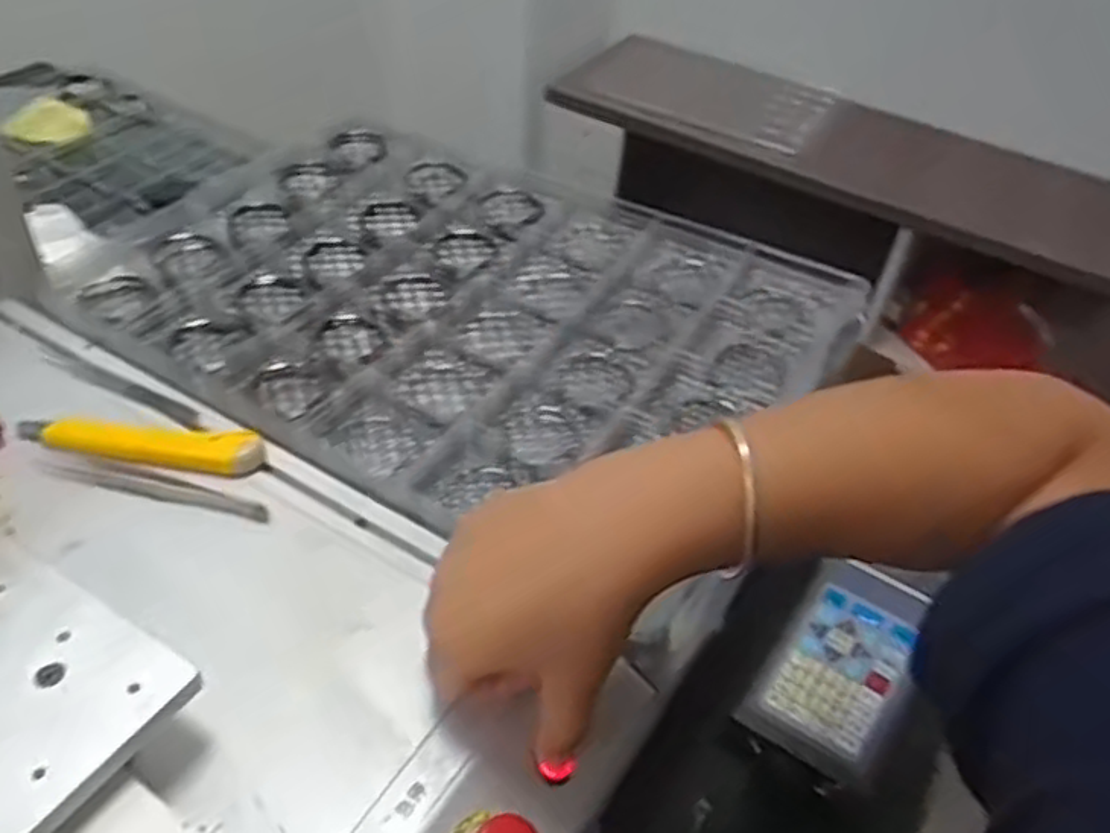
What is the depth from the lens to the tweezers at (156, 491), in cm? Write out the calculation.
Edges: (45, 464), (269, 516)
Physical size across the line of sight ≈ 11.4 cm
Apparent size = √((269 - 45)² + (516 - 464)²) = 230 px
Focal length ≈ 920 px
Distance = focal length × physical size / apparent size = 920 × 11.4 / 230 = 45.6 cm
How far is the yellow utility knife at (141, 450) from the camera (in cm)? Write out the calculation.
Edges: (19, 436), (265, 455)
Physical size across the line of sight ≈ 12.8 cm
Apparent size = √((265 - 19)² + (455 - 436)²) = 247 px
Distance = focal length × physical size / apparent size = 920 × 12.8 / 247 = 47.7 cm
